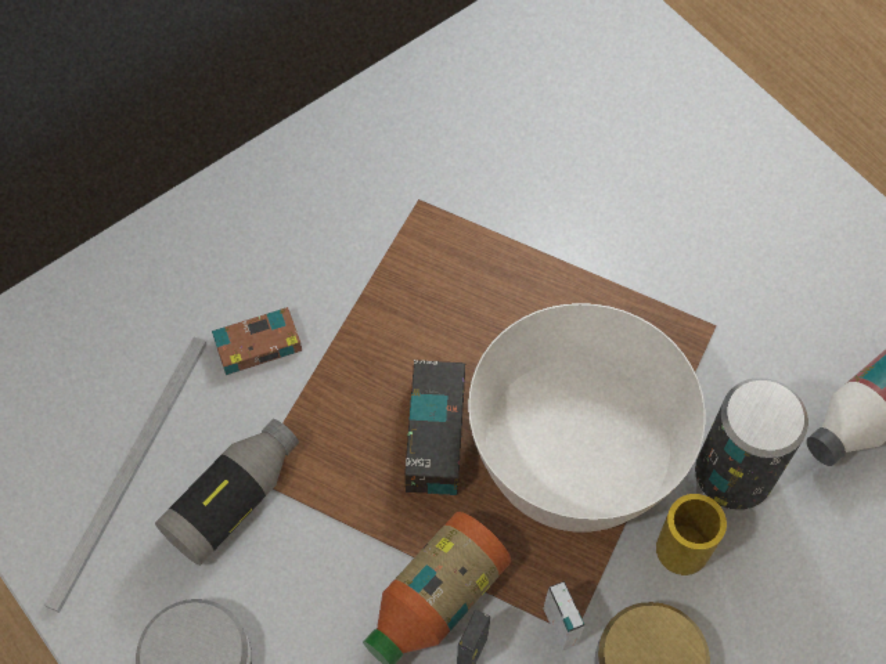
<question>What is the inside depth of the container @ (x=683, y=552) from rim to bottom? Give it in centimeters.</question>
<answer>5.9 centimeters</answer>
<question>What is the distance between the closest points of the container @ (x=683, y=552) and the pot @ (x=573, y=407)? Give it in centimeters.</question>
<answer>0.8 centimeters</answer>
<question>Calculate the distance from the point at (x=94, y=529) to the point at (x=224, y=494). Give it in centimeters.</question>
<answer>12.0 centimeters</answer>
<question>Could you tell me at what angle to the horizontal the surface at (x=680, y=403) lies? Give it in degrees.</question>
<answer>77 deg</answer>
